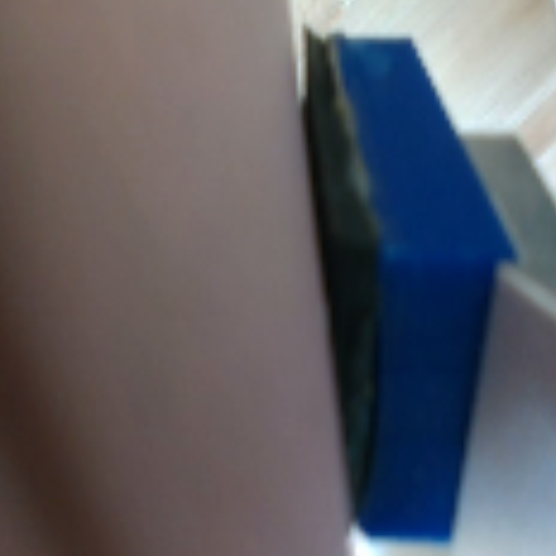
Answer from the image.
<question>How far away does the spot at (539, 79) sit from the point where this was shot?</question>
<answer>0.61 meters</answer>
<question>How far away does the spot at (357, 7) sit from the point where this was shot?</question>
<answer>0.60 meters</answer>
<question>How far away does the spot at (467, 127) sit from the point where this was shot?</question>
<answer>0.62 meters</answer>
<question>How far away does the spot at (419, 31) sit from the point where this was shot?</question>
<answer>0.60 meters</answer>
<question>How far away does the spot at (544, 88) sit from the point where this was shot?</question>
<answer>0.61 meters</answer>
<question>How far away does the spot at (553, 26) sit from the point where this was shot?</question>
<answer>0.59 meters</answer>
